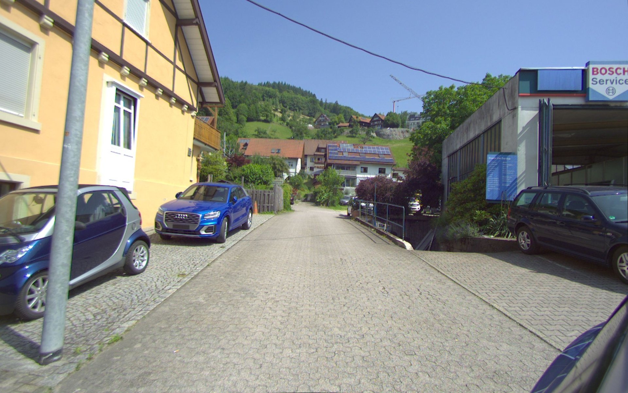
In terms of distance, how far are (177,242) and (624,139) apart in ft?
67.1

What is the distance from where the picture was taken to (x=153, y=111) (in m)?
10.3

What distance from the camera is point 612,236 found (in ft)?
17.3

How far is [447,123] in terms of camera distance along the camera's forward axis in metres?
45.2

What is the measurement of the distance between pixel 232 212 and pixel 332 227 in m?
4.94

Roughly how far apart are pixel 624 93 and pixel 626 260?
7634mm

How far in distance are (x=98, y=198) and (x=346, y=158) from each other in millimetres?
66590

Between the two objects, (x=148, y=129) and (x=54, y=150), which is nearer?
(x=54, y=150)

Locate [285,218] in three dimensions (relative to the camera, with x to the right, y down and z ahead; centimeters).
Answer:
(-124, 127, 1674)

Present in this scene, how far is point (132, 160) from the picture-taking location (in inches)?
364

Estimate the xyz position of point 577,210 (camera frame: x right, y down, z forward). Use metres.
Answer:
(5.27, 0.34, 6.39)

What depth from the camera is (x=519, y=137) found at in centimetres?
1040

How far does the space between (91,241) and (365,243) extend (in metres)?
6.55

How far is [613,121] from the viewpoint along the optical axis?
512 inches

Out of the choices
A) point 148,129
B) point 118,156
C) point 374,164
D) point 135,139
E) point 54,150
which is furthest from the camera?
point 374,164

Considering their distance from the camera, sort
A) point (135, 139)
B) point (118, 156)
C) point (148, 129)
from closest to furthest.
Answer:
1. point (118, 156)
2. point (135, 139)
3. point (148, 129)

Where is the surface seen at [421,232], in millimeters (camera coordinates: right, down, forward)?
(6868, 2327, 20039)

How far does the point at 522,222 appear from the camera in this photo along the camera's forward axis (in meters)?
7.66

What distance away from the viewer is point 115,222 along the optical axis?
16.9 ft

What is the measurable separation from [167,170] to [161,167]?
1.21ft

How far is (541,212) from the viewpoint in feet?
22.9

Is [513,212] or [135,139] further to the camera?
[135,139]

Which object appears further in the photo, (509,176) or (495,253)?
(509,176)
